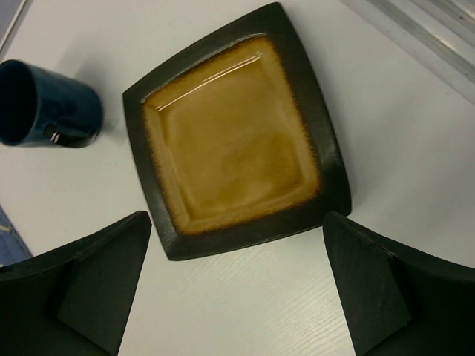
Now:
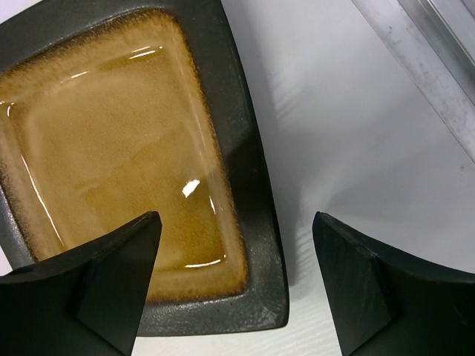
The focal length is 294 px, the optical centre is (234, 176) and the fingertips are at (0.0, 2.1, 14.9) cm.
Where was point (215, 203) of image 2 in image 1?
[294, 144]
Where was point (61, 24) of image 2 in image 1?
[203, 52]
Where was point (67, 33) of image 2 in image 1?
[206, 56]
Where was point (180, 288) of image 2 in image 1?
[273, 207]
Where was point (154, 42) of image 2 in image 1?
[254, 55]
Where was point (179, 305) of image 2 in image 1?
[274, 217]
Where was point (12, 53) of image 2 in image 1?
[173, 72]
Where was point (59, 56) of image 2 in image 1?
[198, 71]
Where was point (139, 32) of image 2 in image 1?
[246, 50]
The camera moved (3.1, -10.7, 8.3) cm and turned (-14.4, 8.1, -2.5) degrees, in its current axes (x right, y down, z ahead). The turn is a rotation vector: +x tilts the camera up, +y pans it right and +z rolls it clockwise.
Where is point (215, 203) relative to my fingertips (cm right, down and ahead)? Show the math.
Match in image 1: (294, 144)
Lens distortion: small
With the camera's turn undone = (294, 144) rotated by (14.4, -8.1, 2.5) degrees = (257, 69)
Shift in y = 69 - 203 = -134 px
Pixels from centre = 69 - 176 = -107 px
Depth = (focal length * move down - pixels from centre * move ahead) / shift = (294 * (-10.7) - (-107) * 8.3) / (-134) = (-3145.8 - (-888.1)) / (-134) = -2257.7 / (-134) = 16.8 cm
Right of the camera = (x - centre x) * depth / focal length = (215 - 234) * 16.8 / 294 = -1.1 cm
Down from the camera = (y - centre y) * depth / focal length = (203 - 176) * 16.8 / 294 = 1.5 cm
From the fingertips = (right, down, depth) - fingertips = (-1.1, 1.5, 16.8) - (0.0, 2.1, 14.9) = (-1.1, -0.6, 1.9) cm
Between the fingers? no
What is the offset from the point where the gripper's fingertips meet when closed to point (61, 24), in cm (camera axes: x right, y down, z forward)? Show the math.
Match in image 1: (203, 52)
Lens distortion: small
With the camera's turn undone = (203, 52) rotated by (14.4, -8.1, 2.5) degrees = (160, -56)
Shift in x = 160 - 61 = 99 px
Pixels from centre = 160 - 234 = -74 px
Depth = (focal length * move right - pixels from centre * move ahead) / shift = (294 * 3.1 - (-74) * 8.3) / 99 = (911.4 - (-614.2)) / 99 = 1525.6 / 99 = 15.4 cm
Right of the camera ≈ -9.3 cm
Down from the camera ≈ -8.1 cm
From the fingertips = (right, down, depth) - fingertips = (-9.3, -8.1, 15.4) - (0.0, 2.1, 14.9) = (-9.3, -10.2, 0.5) cm
Between the fingers? no
